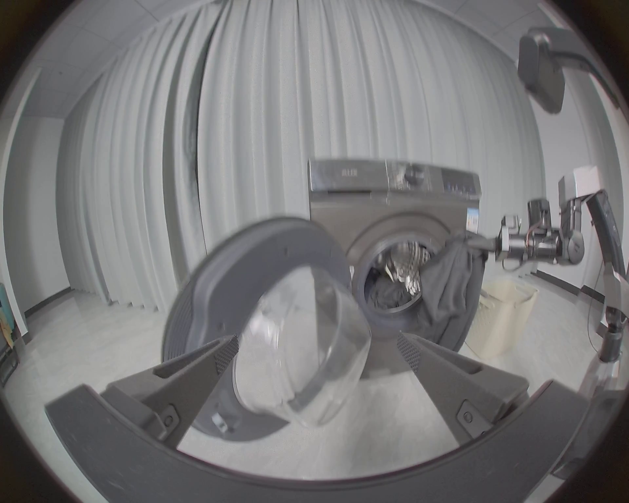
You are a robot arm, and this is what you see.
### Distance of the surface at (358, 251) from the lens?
0.489 m.

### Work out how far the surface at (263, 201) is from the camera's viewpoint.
0.981 m.

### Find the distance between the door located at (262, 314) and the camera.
0.212 m.

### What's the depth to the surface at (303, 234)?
0.270 m.

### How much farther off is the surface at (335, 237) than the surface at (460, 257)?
0.161 m.

